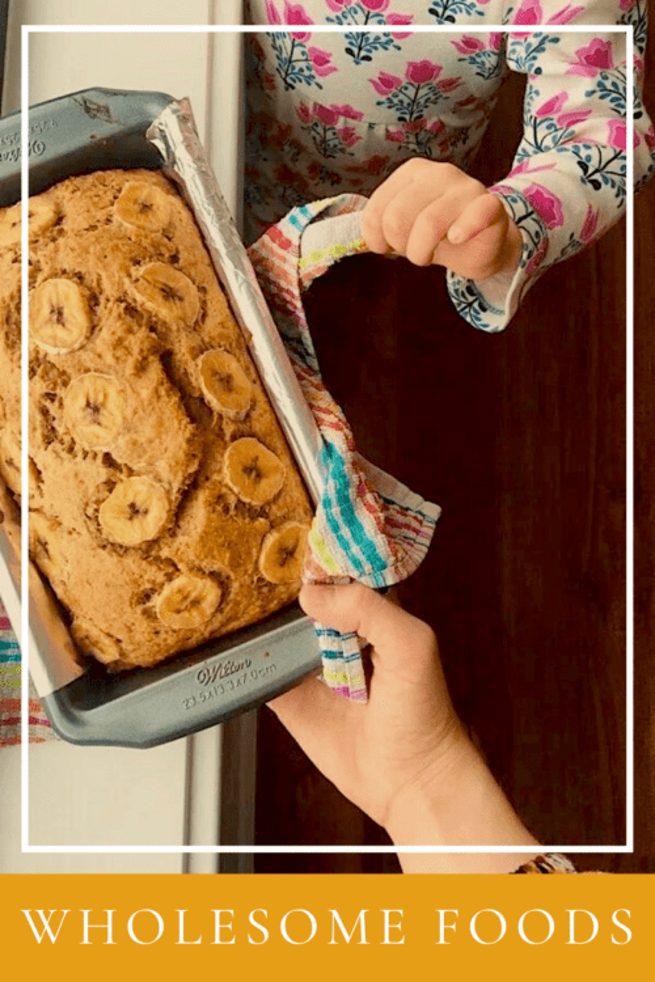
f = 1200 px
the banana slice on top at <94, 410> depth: 45.7 centimeters
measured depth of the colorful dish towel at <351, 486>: 45.9 centimeters
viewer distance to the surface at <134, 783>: 49.5 centimeters
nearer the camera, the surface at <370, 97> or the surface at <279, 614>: the surface at <279, 614>
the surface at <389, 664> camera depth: 49.8 centimeters
